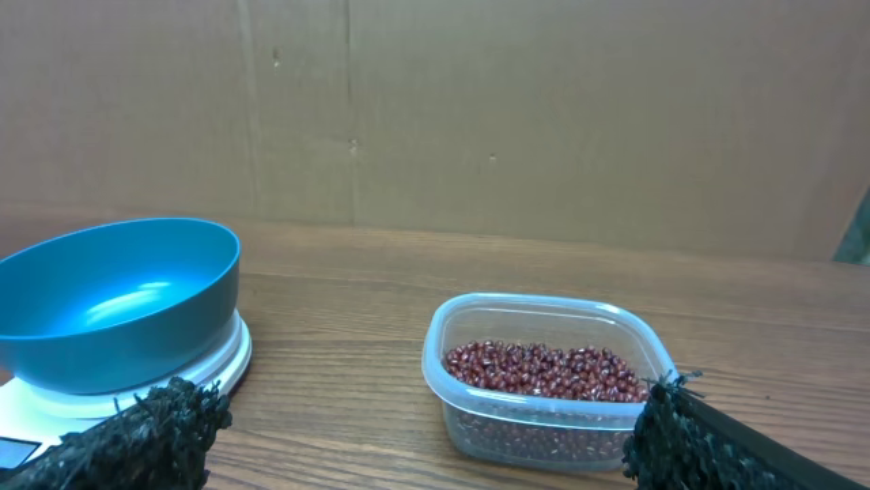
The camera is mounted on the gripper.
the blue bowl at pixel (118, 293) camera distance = 0.376 meters
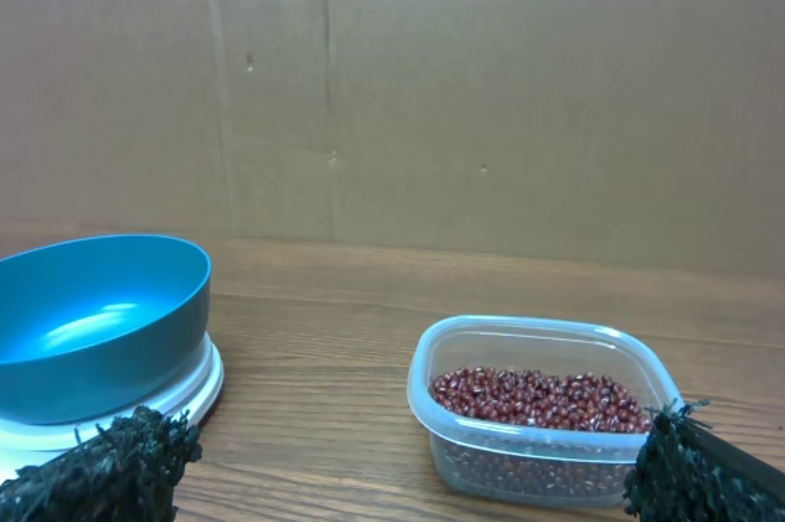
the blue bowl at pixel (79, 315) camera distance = 0.376 meters
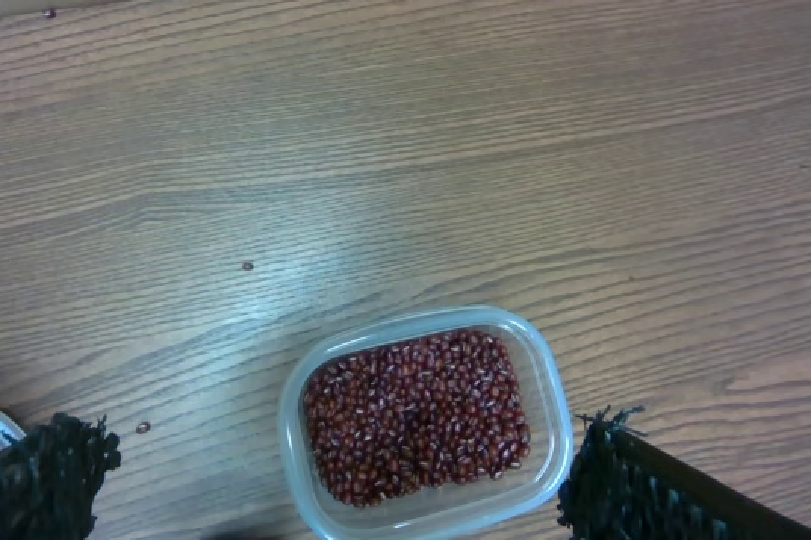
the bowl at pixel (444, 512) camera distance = 0.273 meters
